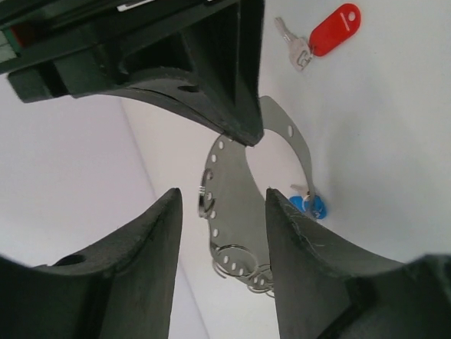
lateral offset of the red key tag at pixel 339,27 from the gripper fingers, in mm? 82 millimetres right
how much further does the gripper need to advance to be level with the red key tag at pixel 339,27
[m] 0.138 metres
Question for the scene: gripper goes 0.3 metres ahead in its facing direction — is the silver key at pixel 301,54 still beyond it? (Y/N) N
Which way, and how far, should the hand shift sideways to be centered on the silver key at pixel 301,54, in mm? 63 millimetres right
